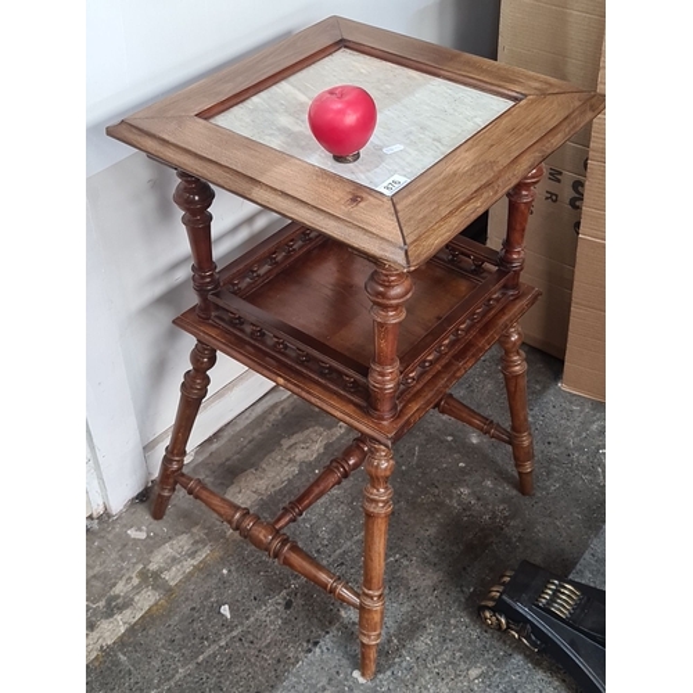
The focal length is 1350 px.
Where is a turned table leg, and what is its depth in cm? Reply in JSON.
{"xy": [379, 456], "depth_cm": 181.4}
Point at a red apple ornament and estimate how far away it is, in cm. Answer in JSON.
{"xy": [343, 121], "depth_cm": 161.7}
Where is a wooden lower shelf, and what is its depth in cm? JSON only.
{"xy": [333, 323], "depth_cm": 192.9}
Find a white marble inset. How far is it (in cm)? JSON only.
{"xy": [397, 129], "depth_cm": 174.4}
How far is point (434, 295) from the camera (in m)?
1.973
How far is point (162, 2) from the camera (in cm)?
184.3
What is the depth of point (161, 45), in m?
1.869
